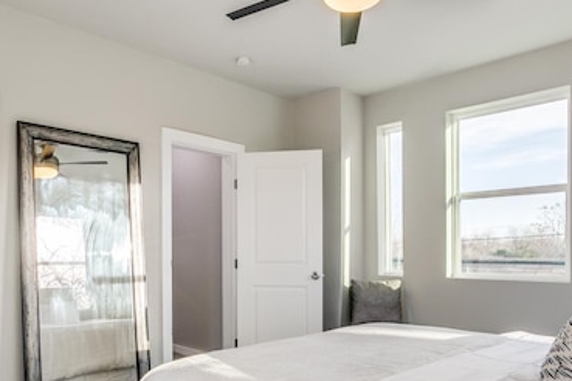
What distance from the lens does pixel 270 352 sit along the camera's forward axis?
6.89ft

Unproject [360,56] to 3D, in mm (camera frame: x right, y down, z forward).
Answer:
(559, -1033, 4184)

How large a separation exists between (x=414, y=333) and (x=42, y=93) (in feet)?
9.05

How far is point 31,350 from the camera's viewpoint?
288 cm

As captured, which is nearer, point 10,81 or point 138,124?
point 10,81

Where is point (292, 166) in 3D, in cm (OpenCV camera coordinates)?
(4, -21, 463)

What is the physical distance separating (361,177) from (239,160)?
1.24 meters

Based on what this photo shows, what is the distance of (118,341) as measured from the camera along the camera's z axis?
3.40m

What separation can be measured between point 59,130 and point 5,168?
44cm

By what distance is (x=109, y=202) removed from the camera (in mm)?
3489

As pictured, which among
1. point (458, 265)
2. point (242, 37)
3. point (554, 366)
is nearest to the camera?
point (554, 366)

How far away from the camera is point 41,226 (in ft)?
10.1

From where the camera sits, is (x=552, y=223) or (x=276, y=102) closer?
(x=552, y=223)

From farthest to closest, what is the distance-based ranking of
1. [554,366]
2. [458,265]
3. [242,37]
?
[458,265], [242,37], [554,366]

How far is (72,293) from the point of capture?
3.18 m

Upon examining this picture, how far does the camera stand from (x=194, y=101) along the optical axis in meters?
4.29

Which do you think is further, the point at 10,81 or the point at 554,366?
the point at 10,81

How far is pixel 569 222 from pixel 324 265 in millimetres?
1950

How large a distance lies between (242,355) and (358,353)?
496mm

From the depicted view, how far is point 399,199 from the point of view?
16.1 feet

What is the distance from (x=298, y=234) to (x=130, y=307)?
1672 mm

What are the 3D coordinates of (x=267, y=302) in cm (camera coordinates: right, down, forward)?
(-17, 102, 448)

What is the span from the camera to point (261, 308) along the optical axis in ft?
14.7
